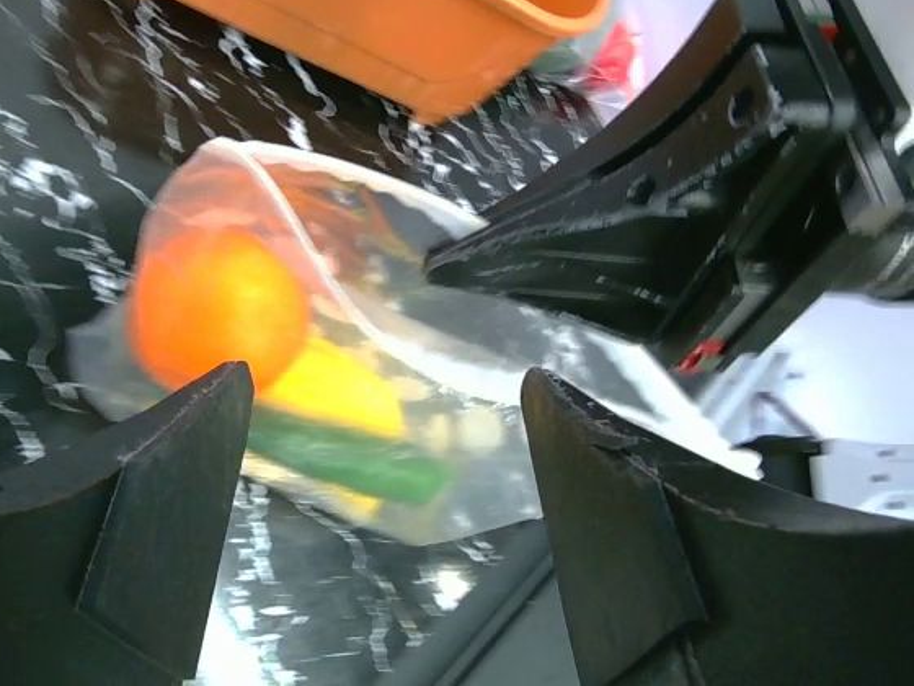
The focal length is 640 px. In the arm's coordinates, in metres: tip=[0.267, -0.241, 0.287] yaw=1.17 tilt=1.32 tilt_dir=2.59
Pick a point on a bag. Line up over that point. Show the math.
Bag: at (335, 221)
Where the gripper would land: (152, 497)
Error right in the picture: about 0.002 m
Error up in the picture: about 0.064 m
Picture right, in the arm's axes = (cos(yaw), sin(yaw)) = (cos(1.17), sin(1.17)) = (0.390, 0.921)
Picture up, in the arm's axes = (-sin(yaw), cos(yaw)) = (-0.921, 0.390)
Move = error right * picture right + error up * picture up = 0.002 * (0.390, 0.921) + 0.064 * (-0.921, 0.390) = (-0.058, 0.027) m
Goal = tip + move = (0.267, -0.241) + (-0.058, 0.027) = (0.209, -0.214) m
Distance to move = sqrt((-0.058)^2 + 0.027^2) = 0.064 m
Lined up before the move (within 0.02 m)? 0.064 >= 0.02, so no
